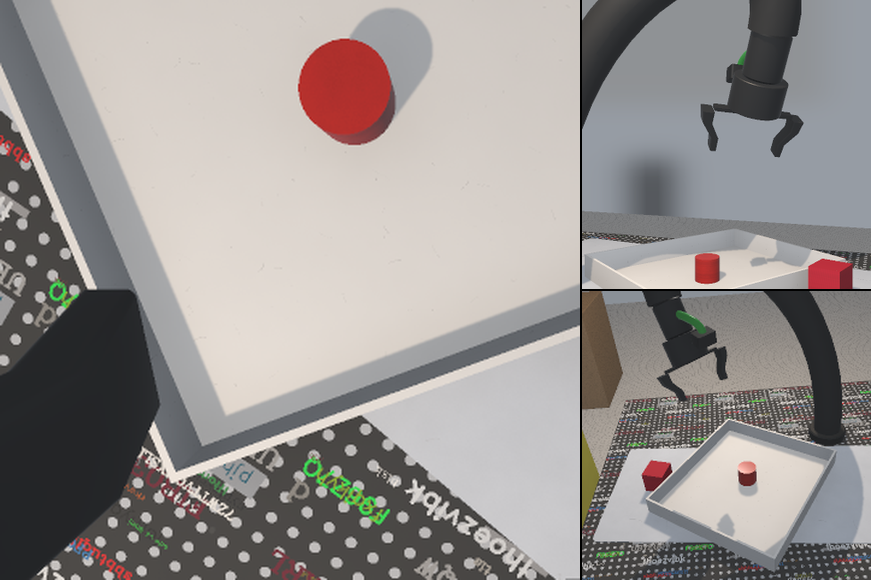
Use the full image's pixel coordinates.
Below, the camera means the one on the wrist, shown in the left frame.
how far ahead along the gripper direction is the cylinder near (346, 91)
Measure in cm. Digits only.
19.2
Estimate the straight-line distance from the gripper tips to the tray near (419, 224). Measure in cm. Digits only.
21.2
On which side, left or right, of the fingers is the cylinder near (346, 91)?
left
